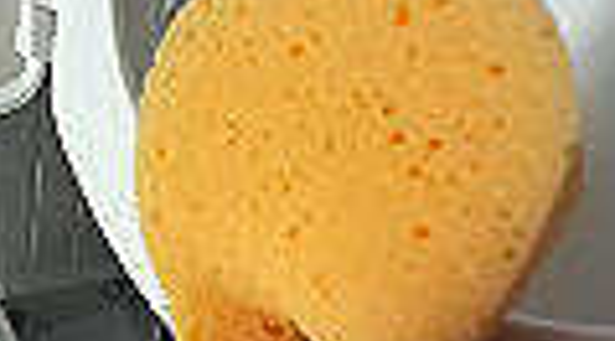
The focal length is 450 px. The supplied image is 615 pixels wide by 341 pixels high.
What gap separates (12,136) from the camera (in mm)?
659

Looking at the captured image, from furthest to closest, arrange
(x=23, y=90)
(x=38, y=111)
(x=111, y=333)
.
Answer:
(x=111, y=333), (x=38, y=111), (x=23, y=90)

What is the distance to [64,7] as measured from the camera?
0.29m

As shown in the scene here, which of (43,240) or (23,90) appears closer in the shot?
(23,90)

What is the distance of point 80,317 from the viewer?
0.95 meters

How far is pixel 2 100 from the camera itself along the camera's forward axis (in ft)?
1.05

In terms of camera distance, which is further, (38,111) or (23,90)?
(38,111)

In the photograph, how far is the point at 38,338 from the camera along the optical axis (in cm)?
88.8

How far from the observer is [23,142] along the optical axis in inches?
26.59

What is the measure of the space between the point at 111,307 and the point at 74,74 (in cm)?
84.8

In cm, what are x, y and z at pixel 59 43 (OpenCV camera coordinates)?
(-17.6, -9.0, 30.4)

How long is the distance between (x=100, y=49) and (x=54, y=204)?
2.011ft

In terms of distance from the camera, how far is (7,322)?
746 millimetres

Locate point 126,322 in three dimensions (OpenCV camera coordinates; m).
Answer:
(-0.404, 0.340, 0.993)

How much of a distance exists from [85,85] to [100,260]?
0.76m

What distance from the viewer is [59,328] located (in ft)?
3.02

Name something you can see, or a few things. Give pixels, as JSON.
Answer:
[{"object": "sponge", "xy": [369, 147]}]

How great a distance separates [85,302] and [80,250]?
13.1 cm
